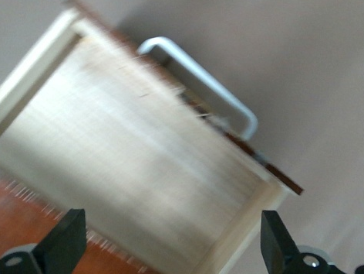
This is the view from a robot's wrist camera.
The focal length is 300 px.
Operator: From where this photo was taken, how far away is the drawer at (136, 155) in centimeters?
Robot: The camera is separated from the drawer at (136, 155) by 36.8 centimeters.
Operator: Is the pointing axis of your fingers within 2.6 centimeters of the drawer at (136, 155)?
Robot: No.
